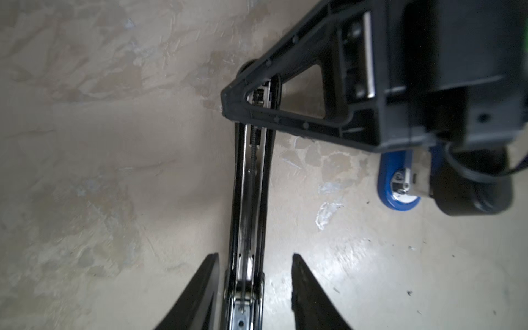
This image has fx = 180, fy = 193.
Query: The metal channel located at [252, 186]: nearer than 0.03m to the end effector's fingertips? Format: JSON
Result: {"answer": false}
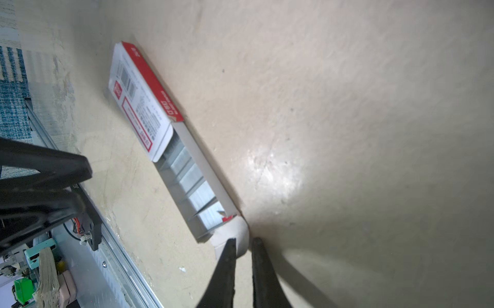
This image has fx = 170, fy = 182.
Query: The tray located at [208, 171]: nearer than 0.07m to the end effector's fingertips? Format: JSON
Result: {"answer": true}
